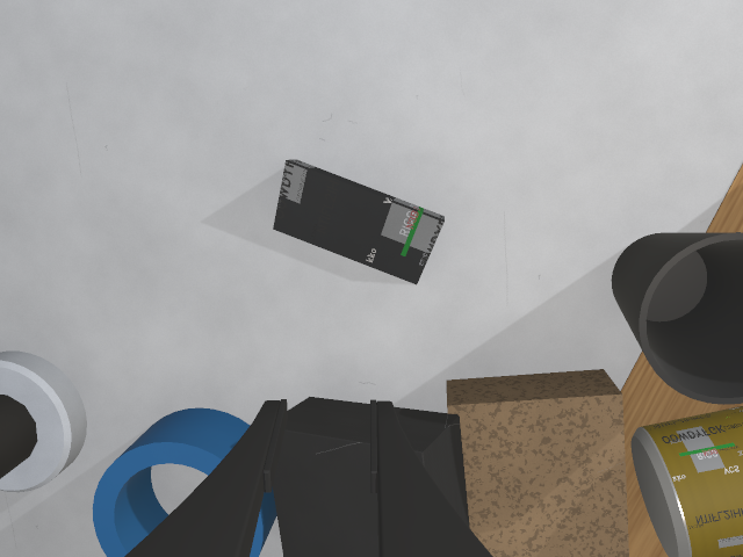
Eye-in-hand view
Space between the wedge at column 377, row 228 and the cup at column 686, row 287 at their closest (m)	0.096 m
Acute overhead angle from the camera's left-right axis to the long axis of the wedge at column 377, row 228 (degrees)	20 degrees
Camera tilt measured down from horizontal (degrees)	77 degrees
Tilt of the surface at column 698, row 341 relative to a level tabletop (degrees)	82 degrees
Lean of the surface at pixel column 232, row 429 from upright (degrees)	0 degrees
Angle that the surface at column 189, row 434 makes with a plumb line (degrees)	0 degrees
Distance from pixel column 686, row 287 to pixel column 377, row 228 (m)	0.174 m
